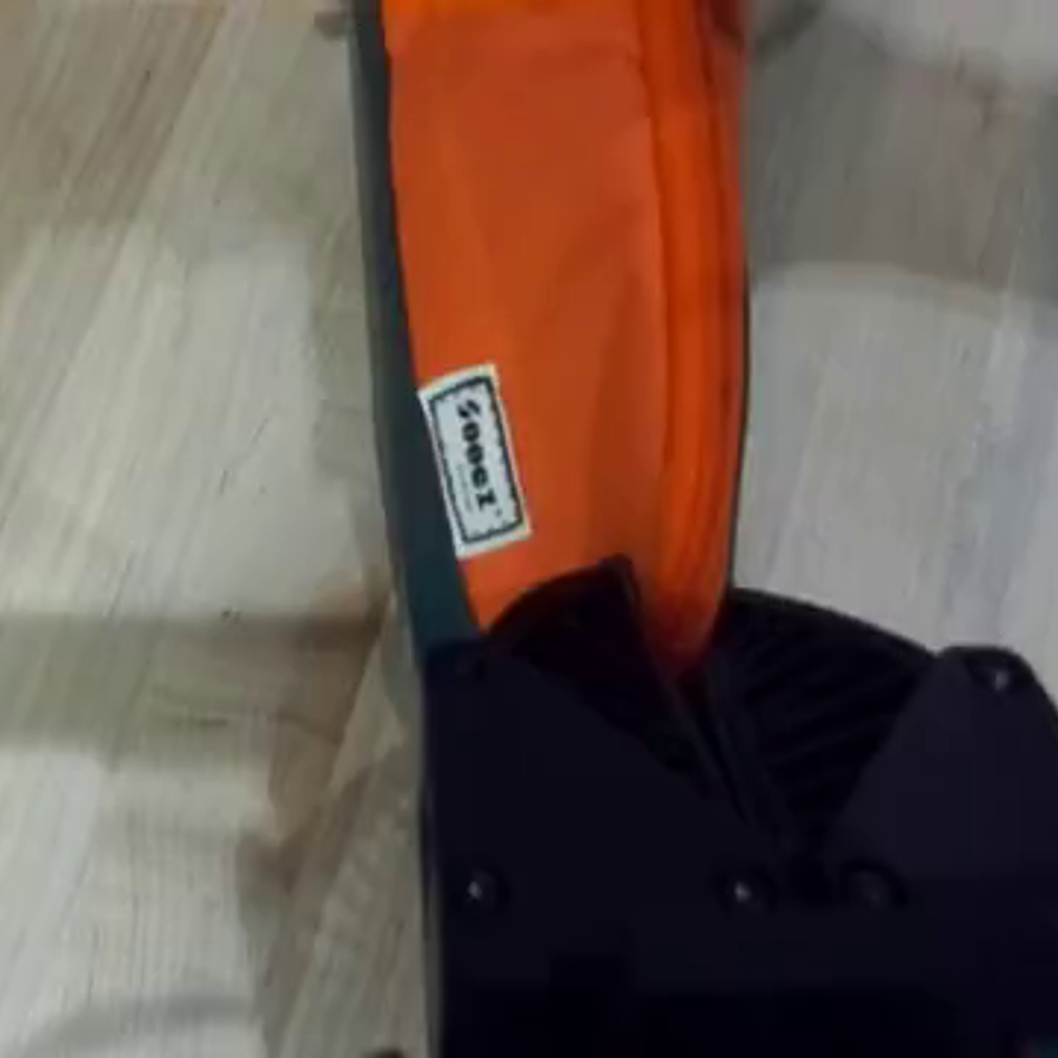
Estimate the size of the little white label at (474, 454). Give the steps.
Physical size: about 3.6 cm
Opposite edges: (456, 375), (496, 546)
Apparent size = sqrt((496 - 456)^2 + (546 - 375)^2) = 176 px
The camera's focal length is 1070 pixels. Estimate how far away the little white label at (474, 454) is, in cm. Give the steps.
Distance = focal length * physical size / apparent size = 1070 * 3.6 / 176 = 21.9 cm
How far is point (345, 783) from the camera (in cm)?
25.2
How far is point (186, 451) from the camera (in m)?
0.261
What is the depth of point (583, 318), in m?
0.199
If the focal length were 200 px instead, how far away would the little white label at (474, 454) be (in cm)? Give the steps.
Distance = focal length * physical size / apparent size = 200 * 3.6 / 176 = 4.1 cm
